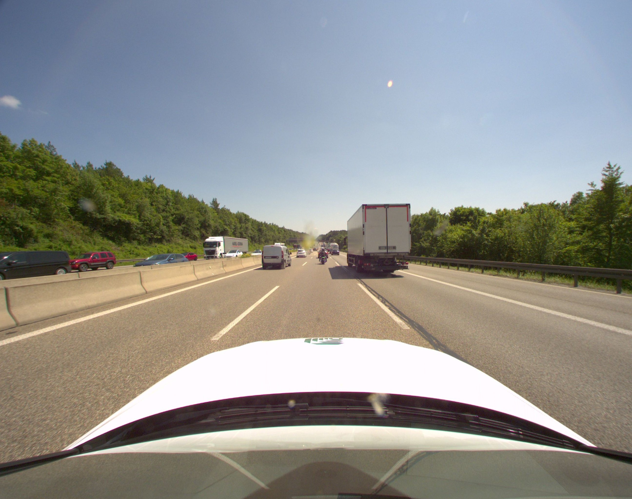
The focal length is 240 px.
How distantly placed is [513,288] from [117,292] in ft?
43.9

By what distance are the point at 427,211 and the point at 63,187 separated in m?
52.2

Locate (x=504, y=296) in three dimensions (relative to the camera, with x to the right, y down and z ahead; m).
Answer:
(5.56, 1.46, 7.16)

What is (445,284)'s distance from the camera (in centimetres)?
966

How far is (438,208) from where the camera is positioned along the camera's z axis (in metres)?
36.7

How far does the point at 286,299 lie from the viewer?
7134mm

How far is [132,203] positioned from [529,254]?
6167 centimetres

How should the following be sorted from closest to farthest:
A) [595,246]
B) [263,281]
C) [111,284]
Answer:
[111,284] < [263,281] < [595,246]

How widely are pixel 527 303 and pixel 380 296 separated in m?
3.75

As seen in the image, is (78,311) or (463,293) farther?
(463,293)

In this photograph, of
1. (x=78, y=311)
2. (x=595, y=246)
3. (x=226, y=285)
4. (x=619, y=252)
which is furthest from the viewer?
(x=595, y=246)

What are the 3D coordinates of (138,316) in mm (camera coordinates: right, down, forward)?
(-4301, 1596, 5583)

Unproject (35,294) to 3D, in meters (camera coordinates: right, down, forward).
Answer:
(-6.45, 1.04, 5.36)

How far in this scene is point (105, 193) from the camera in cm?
3970

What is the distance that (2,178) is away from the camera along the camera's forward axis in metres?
30.9

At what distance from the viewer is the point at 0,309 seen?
4.78m

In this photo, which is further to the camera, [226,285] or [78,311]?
[226,285]

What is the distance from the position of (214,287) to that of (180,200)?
194 ft

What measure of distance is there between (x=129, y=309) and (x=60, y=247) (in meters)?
35.4

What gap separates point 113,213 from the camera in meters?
39.3

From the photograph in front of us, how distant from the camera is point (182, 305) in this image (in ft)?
21.7

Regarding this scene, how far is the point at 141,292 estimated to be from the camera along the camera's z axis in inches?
325

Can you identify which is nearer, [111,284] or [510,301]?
[510,301]
